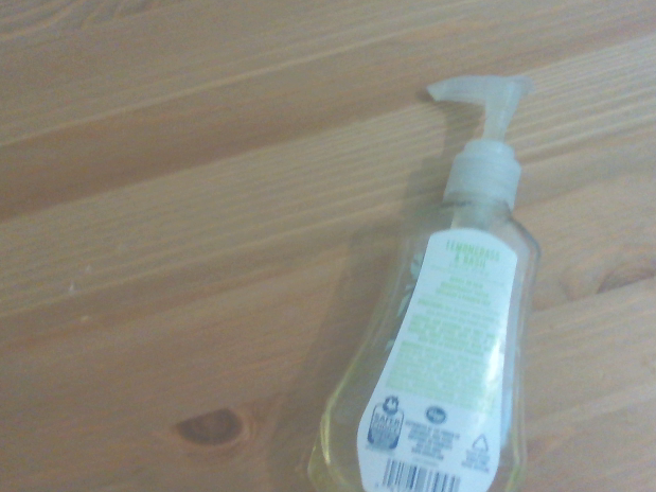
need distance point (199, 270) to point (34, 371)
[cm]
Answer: 7.5 centimeters
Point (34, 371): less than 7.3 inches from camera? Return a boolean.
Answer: false
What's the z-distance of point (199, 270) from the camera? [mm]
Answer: 266 millimeters
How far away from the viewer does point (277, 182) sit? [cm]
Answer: 27.5 centimeters
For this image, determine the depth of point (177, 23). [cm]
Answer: 29.4 centimeters
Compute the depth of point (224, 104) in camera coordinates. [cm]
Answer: 28.4 centimeters
